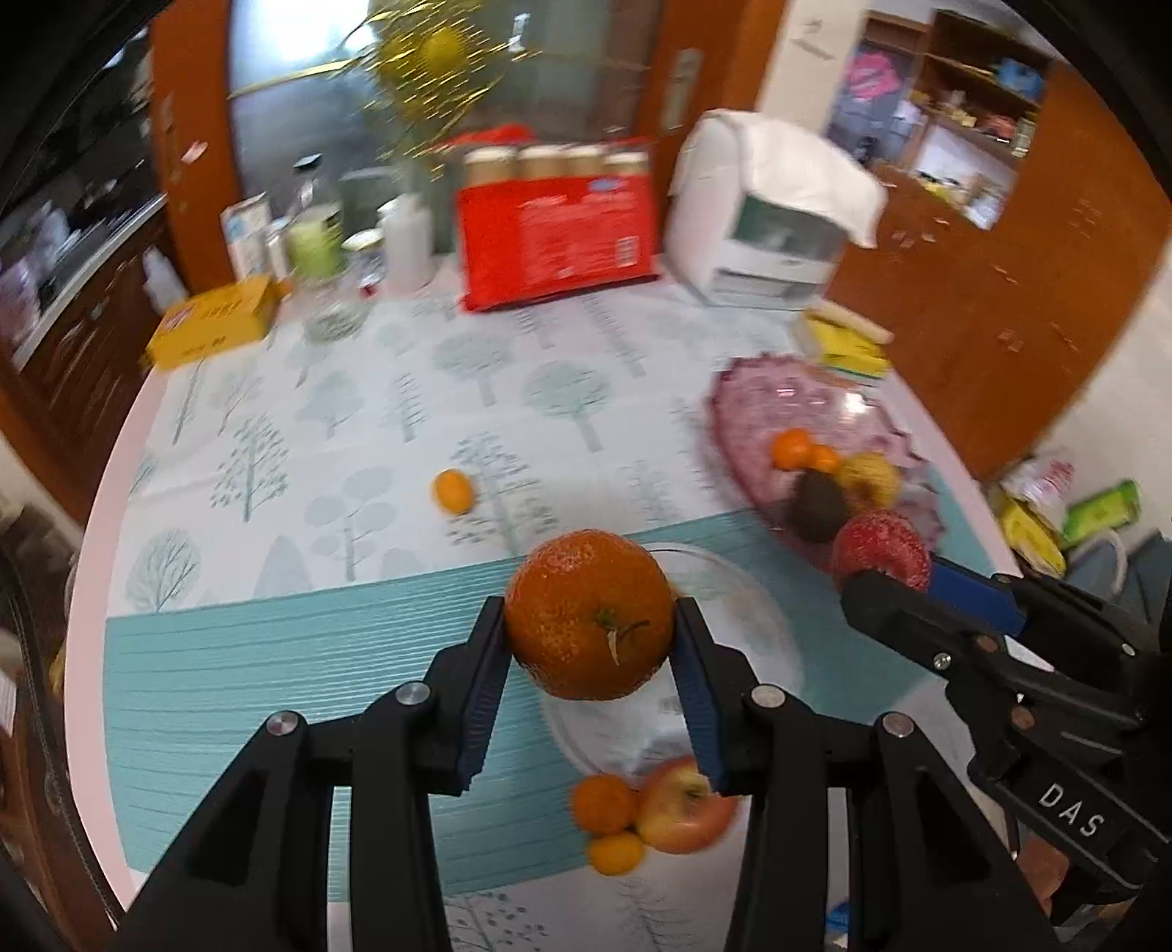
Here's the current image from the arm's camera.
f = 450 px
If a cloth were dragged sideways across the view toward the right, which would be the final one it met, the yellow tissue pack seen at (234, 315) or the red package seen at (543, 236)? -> the red package
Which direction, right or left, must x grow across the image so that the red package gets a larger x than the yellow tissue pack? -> right
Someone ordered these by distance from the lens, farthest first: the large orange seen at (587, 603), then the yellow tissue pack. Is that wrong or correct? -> wrong
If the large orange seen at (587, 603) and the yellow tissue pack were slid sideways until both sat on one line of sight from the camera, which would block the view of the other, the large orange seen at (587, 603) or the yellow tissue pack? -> the large orange
